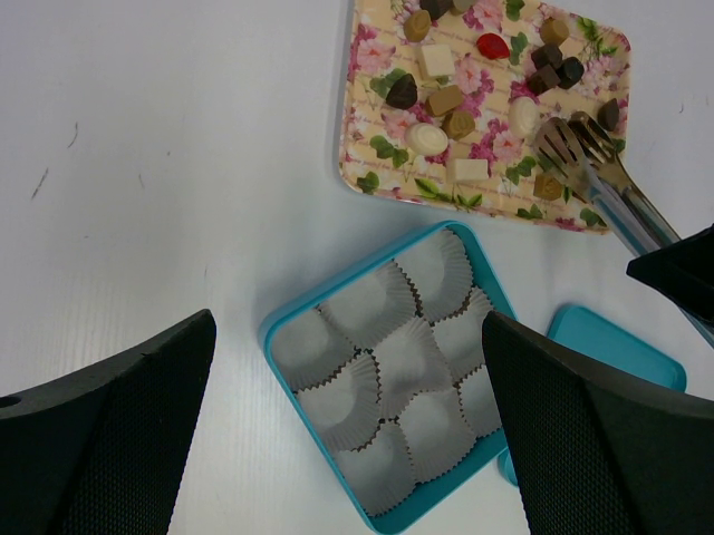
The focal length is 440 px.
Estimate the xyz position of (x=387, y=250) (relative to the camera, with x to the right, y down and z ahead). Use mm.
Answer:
(23, -16, 347)

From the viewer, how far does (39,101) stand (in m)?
0.302

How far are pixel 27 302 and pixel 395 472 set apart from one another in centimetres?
30.0

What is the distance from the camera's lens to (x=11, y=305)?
29.5cm

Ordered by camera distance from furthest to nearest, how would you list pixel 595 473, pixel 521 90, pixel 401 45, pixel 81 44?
pixel 521 90, pixel 401 45, pixel 81 44, pixel 595 473

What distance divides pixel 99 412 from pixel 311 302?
0.229m

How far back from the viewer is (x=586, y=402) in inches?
3.37

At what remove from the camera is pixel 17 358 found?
0.296 metres

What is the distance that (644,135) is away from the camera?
467 millimetres

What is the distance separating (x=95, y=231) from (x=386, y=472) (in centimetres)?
29.0

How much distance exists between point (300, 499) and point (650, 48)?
0.575 m

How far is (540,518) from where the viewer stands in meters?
0.107

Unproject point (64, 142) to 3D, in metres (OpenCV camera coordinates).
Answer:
(-0.208, -0.091, 0.306)

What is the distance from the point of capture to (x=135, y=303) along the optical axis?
318 millimetres

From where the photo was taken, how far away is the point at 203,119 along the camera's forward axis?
1.097 ft

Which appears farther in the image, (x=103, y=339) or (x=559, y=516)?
(x=103, y=339)

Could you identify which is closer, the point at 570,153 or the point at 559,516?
the point at 559,516
